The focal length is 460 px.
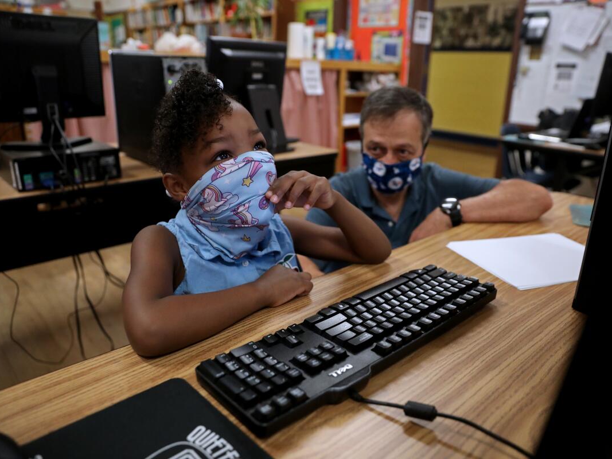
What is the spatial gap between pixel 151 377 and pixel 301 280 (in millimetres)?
307

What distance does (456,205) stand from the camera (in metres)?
1.30

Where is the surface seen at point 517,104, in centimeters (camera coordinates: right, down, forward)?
(249, -147, 536)

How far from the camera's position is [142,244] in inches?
29.7

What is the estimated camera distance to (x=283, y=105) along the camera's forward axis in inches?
124

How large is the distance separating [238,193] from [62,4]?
312 inches

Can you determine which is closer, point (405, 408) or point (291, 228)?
point (405, 408)

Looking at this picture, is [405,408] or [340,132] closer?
[405,408]

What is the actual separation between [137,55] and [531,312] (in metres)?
1.73

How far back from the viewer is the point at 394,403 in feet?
1.76

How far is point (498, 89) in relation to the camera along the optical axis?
6135mm

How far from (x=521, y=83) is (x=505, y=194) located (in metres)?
4.65

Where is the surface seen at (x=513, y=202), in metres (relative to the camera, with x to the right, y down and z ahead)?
(0.60, -0.08, 1.31)

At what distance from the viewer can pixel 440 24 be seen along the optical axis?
266 inches

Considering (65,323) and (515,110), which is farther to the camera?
(515,110)

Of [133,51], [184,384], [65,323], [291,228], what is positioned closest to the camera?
[184,384]

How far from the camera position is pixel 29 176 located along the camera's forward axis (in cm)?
156

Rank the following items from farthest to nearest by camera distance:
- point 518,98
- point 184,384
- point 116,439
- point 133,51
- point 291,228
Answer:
1. point 518,98
2. point 133,51
3. point 291,228
4. point 184,384
5. point 116,439

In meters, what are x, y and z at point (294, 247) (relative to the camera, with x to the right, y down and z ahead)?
(-0.03, 0.04, 1.04)

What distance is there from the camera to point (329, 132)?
3.70 metres

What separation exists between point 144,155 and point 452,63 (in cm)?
600

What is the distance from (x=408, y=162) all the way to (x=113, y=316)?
5.89 ft

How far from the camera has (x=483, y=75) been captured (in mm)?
6318
